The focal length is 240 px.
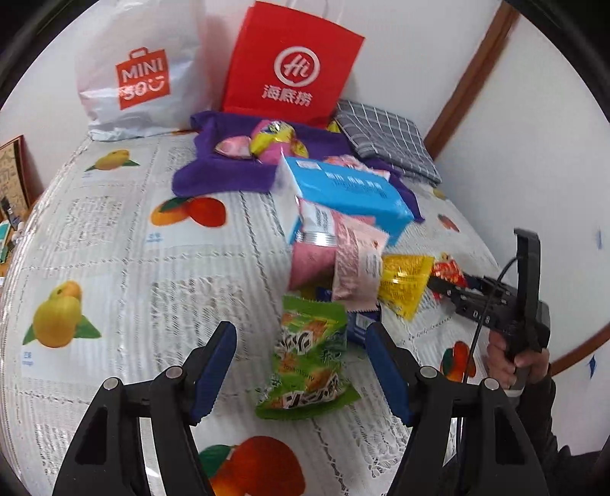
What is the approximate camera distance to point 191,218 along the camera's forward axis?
0.717 feet

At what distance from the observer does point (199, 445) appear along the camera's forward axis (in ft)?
0.338

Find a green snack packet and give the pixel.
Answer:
(309, 358)

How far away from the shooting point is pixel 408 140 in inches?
22.40

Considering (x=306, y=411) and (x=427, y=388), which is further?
(x=306, y=411)

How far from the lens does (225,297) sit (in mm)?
178

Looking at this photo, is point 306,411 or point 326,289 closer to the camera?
point 306,411

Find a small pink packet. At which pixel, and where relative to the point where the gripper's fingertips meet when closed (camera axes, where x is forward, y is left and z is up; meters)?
(232, 146), offset (0.167, 0.098, 0.205)

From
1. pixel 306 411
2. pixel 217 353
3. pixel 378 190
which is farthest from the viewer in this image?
pixel 378 190

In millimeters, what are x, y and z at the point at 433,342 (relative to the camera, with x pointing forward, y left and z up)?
(215, -144, -84)

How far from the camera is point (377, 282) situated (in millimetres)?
190

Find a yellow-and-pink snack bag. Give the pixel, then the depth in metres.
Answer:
[276,139], 0.288 metres

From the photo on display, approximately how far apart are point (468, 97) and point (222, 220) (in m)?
0.864

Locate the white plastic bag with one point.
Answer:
(141, 72)

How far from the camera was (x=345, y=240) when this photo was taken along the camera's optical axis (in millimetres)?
187

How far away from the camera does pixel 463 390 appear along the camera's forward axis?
2.43 inches

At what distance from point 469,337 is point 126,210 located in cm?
43.8

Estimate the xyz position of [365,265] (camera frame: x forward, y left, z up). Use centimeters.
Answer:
(18.5, -5.3, -0.1)

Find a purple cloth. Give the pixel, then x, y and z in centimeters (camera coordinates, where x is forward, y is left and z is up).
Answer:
[228, 171], at (24.2, 8.1, 10.6)

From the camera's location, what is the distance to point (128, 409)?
0.179 feet

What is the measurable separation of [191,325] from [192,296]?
25 millimetres

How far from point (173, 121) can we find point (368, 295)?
409 mm
